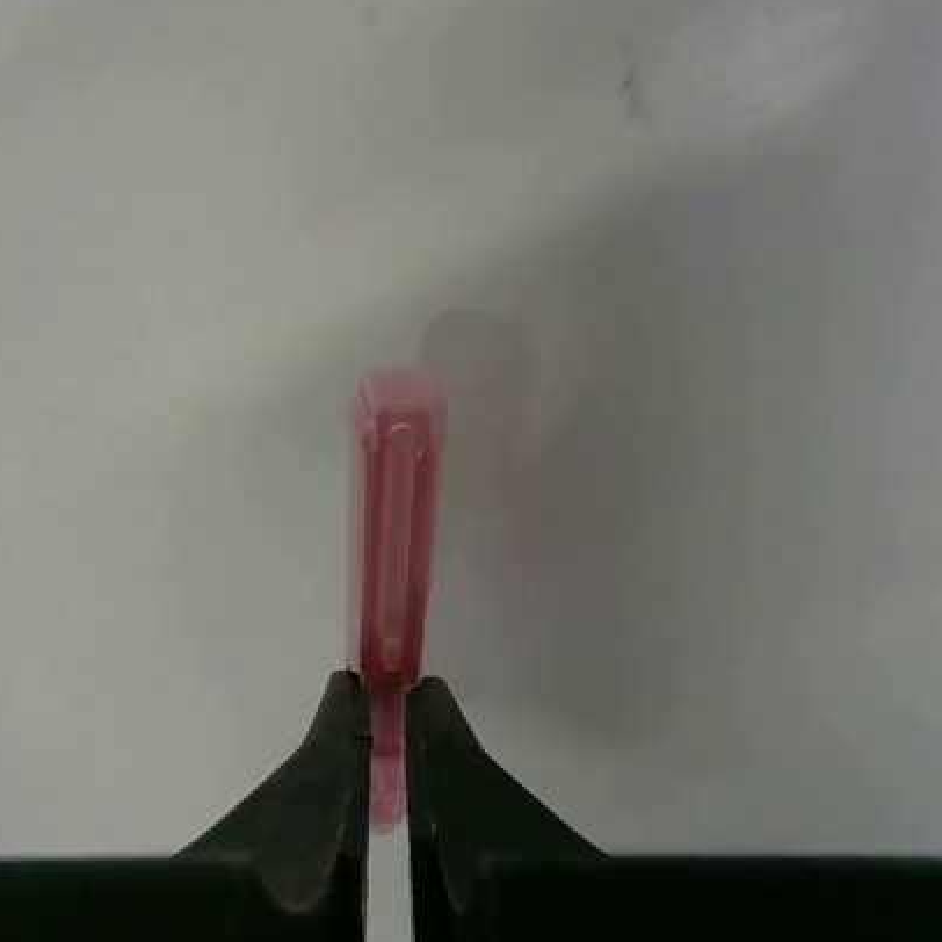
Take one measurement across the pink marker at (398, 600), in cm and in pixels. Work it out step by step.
Actual span ≈ 1.3 cm
Edges: (349, 599), (426, 602)
Span in the image = √((426 - 349)² + (602 - 599)²) = 77 px
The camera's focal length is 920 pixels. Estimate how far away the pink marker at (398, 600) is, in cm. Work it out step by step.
Depth = focal length × actual span / span in the image = 920 × 1.3 / 77 = 15.5 cm
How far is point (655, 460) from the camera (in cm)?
15.8
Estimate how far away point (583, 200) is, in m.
0.14
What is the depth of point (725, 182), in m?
0.13
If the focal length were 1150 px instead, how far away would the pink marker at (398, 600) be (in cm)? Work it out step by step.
Depth = focal length × actual span / span in the image = 1150 × 1.3 / 77 = 19.4 cm
